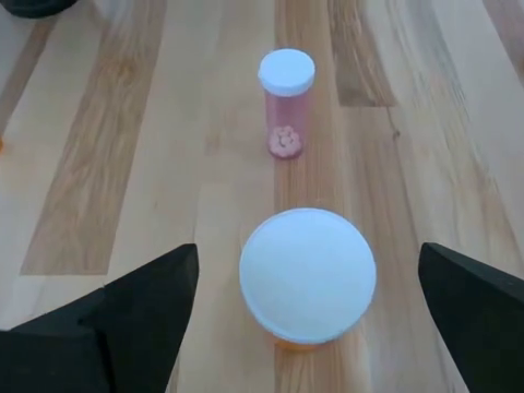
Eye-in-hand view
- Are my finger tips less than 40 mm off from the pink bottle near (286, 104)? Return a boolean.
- false
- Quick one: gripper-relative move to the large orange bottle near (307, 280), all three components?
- 0 mm to the left, 9 mm down and 2 mm forward to get there.
